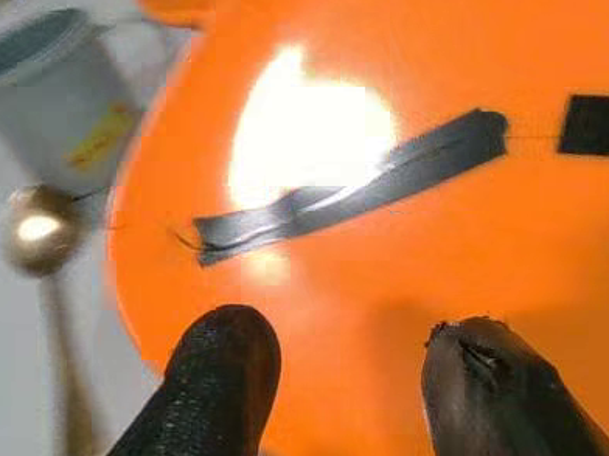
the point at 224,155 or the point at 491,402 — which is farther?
the point at 224,155

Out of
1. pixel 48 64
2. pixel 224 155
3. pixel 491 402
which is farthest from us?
pixel 48 64

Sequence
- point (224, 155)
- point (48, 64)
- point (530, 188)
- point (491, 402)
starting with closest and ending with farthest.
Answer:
point (491, 402) → point (530, 188) → point (224, 155) → point (48, 64)

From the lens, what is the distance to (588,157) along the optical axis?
157 mm

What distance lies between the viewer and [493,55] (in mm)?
180

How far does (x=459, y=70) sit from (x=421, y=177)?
3.4cm

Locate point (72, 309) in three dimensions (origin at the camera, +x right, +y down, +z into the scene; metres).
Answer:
(-0.111, 0.039, 0.300)

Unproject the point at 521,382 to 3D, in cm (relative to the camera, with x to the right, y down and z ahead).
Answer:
(2.5, 1.8, 7.2)

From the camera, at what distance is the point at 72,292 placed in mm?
309

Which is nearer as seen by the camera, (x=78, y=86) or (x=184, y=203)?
(x=184, y=203)

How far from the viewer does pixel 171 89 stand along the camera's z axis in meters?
0.211

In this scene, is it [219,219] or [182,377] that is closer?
[182,377]

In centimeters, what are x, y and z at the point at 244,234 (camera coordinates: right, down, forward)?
(-1.8, 0.2, 19.3)

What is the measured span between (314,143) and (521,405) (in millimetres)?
138

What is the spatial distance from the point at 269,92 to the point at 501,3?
0.245ft

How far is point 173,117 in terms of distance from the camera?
0.209 meters

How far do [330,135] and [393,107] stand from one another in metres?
0.021

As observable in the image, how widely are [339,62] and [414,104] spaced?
0.031 m

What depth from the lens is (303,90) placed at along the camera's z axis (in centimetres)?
20.7

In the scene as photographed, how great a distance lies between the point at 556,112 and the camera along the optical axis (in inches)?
6.51

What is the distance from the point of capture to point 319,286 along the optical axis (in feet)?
0.559

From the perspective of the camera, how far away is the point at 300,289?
172 millimetres

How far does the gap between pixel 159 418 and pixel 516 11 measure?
158 mm
